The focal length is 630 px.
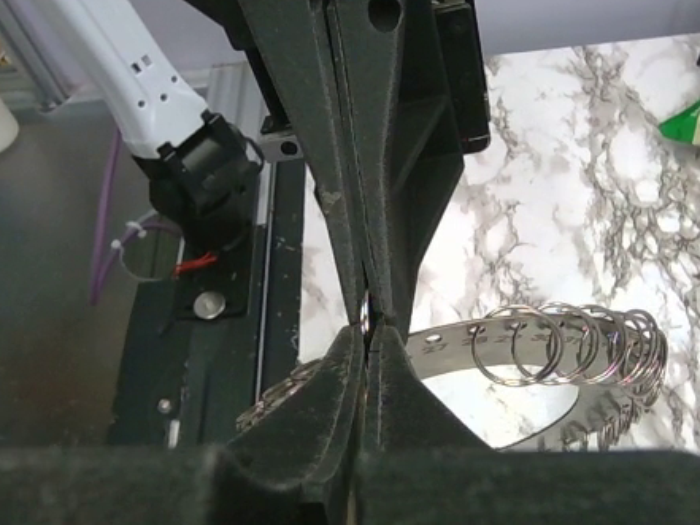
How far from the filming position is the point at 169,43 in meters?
0.810

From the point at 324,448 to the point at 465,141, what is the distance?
14.5 cm

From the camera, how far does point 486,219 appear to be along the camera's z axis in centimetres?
62.1

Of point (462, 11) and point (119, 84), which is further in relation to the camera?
point (119, 84)

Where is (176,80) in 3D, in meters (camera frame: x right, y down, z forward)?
(-0.140, -0.149, 0.517)

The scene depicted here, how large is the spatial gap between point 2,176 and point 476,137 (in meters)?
0.723

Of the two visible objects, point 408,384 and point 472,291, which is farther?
point 472,291

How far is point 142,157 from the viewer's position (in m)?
0.534

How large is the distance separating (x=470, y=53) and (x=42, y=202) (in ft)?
2.178

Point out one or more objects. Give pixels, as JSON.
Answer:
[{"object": "metal band", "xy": [511, 335]}]

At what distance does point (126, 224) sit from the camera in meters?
0.688

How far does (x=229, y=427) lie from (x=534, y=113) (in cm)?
47.1

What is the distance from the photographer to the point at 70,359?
59.5 centimetres

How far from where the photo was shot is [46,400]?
0.572 m

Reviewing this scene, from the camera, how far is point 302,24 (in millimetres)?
154

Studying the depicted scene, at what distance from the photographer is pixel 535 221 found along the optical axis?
2.001 feet

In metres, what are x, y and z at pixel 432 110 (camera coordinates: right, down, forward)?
(0.025, -0.045, 0.184)

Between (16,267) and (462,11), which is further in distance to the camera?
(16,267)
